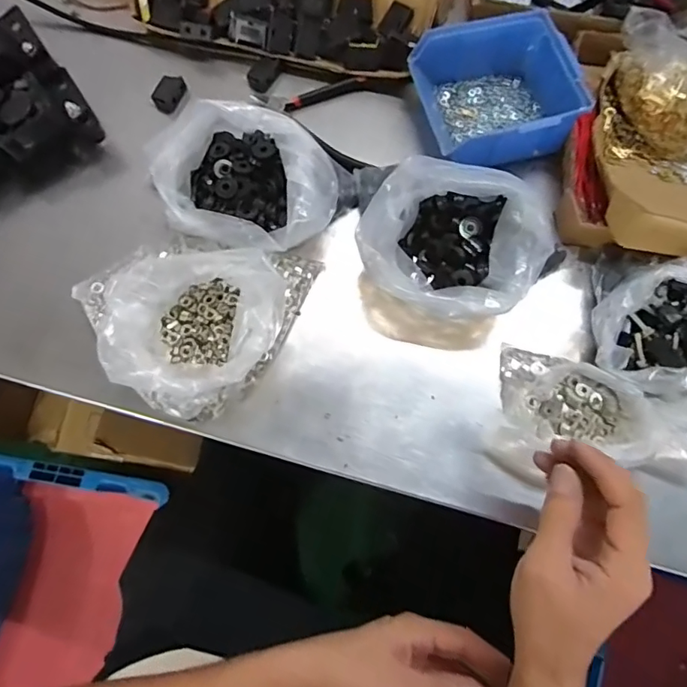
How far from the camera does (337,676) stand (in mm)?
367

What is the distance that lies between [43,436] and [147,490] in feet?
0.736

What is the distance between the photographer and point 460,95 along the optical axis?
49.1cm

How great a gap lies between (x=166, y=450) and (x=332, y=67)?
606mm

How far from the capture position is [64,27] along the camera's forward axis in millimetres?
540

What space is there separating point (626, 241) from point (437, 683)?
1.179 feet

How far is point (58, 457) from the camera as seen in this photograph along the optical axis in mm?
918

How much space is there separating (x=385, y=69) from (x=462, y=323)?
10.73 inches

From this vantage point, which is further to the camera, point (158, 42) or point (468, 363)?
point (158, 42)

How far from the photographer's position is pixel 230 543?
0.661 m

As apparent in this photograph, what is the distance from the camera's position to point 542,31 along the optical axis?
45.3 cm

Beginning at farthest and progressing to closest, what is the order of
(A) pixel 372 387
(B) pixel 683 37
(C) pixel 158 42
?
(C) pixel 158 42 → (B) pixel 683 37 → (A) pixel 372 387

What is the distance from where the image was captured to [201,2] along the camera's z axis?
1.670 feet

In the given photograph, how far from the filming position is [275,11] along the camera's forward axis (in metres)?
0.488

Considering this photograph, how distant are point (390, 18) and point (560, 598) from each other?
50.8 centimetres

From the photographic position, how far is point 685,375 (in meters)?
0.363

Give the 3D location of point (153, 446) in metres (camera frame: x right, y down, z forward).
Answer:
(-0.300, 0.161, 0.799)

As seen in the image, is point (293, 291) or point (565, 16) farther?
point (565, 16)

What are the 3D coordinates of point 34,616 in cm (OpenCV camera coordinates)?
(-66.6, 58.7, 111.6)

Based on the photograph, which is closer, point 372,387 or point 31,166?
point 372,387

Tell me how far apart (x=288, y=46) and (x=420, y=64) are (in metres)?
0.142

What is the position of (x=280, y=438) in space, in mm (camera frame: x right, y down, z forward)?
(-51, 76, 407)

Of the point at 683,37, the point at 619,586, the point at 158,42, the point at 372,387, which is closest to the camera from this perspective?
the point at 619,586
